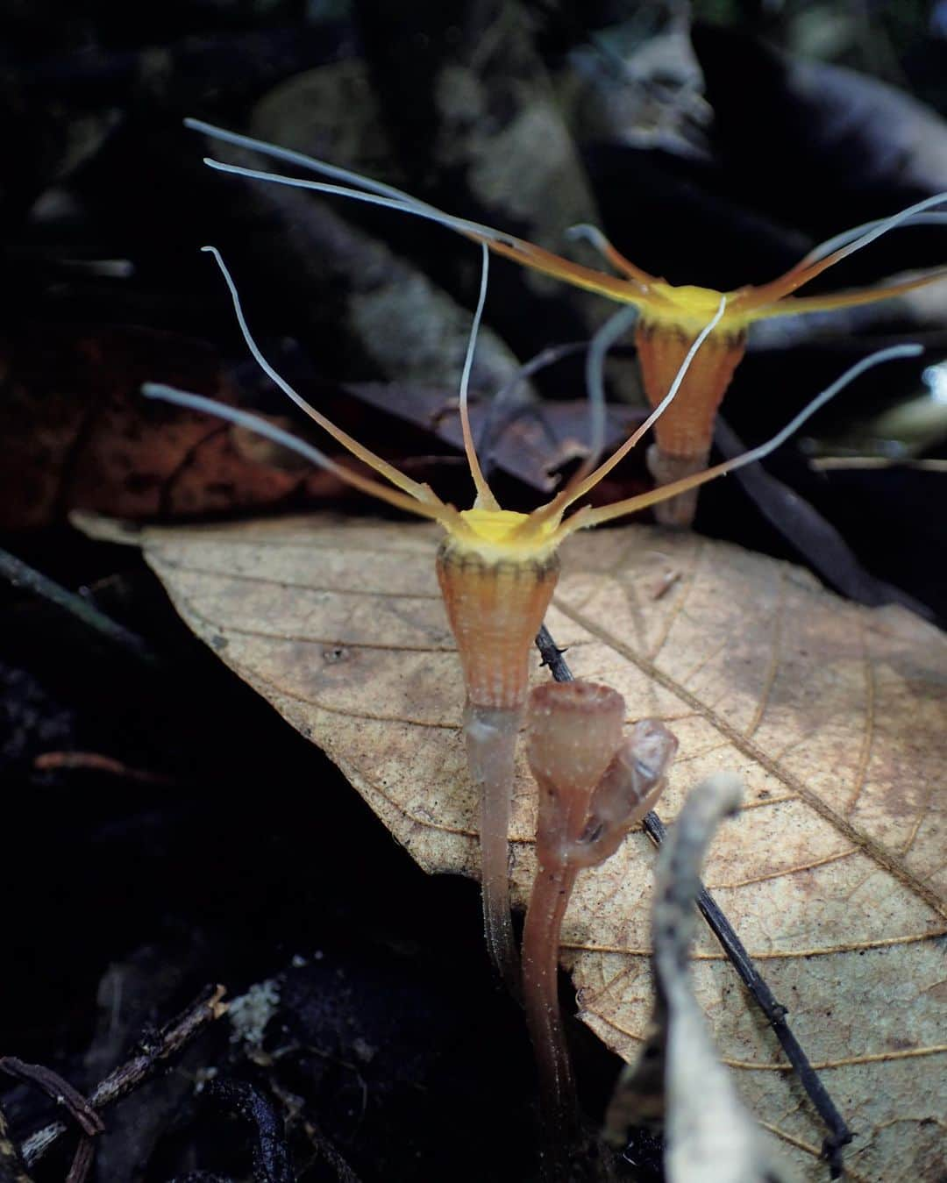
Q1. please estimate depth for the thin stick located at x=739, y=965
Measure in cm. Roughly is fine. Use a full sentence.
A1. The camera is separated from the thin stick located at x=739, y=965 by 9 cm.

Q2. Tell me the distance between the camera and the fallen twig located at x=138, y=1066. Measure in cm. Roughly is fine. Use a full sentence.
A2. The range from the camera to the fallen twig located at x=138, y=1066 is 10 cm.

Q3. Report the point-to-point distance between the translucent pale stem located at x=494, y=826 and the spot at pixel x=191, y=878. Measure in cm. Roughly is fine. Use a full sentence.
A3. Between the translucent pale stem located at x=494, y=826 and the spot at pixel x=191, y=878, the distance is 4 cm.

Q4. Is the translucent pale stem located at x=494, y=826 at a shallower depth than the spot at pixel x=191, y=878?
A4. Yep.

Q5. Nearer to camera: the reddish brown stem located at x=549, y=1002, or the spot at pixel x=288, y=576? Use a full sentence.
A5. Between the reddish brown stem located at x=549, y=1002 and the spot at pixel x=288, y=576, the lens is nearest to the reddish brown stem located at x=549, y=1002.

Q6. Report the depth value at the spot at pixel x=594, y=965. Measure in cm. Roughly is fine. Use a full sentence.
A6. Looking through the camera, the spot at pixel x=594, y=965 is about 9 cm away.

